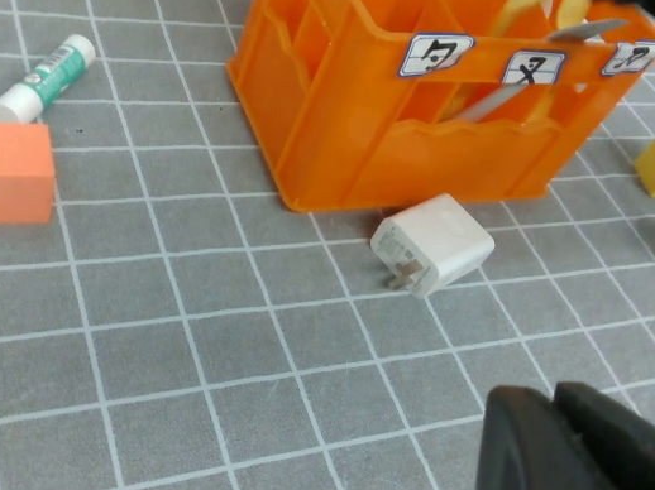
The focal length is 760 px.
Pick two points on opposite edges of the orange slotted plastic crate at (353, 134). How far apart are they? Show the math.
Actual size ~ 23.4 cm
Opposite edges: (229, 73), (639, 73)
Apparent size = 639 - 229 = 410 px
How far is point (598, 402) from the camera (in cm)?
10.3
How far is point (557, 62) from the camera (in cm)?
38.5
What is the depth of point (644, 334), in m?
0.454
